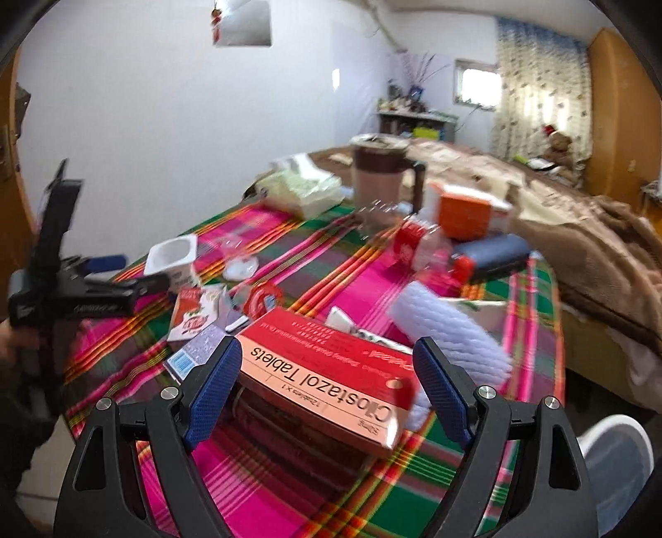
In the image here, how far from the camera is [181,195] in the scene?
3.823 feet

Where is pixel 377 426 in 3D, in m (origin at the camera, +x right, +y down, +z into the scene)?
(0.023, 0.066, 0.095)

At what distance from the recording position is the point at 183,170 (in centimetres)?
111.0

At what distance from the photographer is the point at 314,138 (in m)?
1.695

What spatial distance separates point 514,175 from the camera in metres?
1.015

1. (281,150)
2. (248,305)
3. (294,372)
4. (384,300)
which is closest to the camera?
(294,372)

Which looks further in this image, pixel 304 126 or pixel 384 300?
pixel 304 126

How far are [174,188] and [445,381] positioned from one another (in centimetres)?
141.6

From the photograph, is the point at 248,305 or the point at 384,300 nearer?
the point at 248,305

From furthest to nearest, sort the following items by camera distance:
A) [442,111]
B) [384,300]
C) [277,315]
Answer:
[442,111] > [384,300] > [277,315]

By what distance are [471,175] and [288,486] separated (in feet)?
3.465

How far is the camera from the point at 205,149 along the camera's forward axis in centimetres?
115.1

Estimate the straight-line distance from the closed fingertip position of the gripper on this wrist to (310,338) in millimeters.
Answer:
20

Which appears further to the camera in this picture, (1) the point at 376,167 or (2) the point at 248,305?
(1) the point at 376,167

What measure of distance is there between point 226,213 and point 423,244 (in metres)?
0.367

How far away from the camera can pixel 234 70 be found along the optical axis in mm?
1013

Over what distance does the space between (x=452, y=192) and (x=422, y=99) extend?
8.517 feet

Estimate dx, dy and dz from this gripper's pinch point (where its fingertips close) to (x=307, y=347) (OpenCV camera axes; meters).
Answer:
(-0.011, 0.004, 0.010)

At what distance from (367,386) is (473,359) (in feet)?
0.304

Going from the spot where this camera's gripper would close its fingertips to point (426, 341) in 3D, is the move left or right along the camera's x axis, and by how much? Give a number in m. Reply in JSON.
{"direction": "right", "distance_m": 0.043}

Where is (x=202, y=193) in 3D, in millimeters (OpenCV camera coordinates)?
(-680, -456, 1257)

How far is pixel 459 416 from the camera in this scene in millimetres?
64

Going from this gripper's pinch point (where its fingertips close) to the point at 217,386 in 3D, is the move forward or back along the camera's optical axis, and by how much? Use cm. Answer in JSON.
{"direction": "back", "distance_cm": 4.5}

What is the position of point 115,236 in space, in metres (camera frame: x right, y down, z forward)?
(-1.048, -0.192, 0.949)

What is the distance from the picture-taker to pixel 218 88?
1.015 metres

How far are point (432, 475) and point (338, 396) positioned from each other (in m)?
0.102

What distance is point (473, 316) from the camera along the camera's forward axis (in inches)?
6.93
